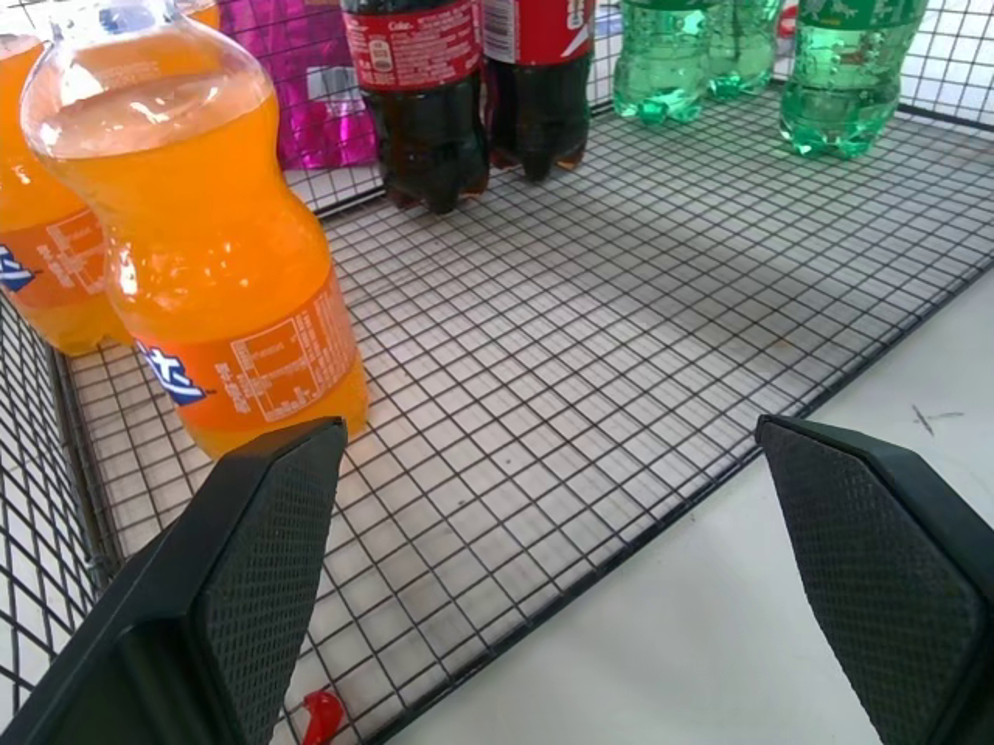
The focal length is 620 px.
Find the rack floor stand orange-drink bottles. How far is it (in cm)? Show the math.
Pixel: (204, 264)
Opposite edges: (108, 278), (287, 185)
Apparent size = √((287 - 108)² + (278 - 185)²) = 202 px
Physical size ≈ 5.4 cm
Depth = focal length × physical size / apparent size = 620 × 5.4 / 202 = 16.6 cm
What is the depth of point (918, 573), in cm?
6.5
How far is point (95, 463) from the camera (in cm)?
23.0
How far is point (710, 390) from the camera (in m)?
0.236
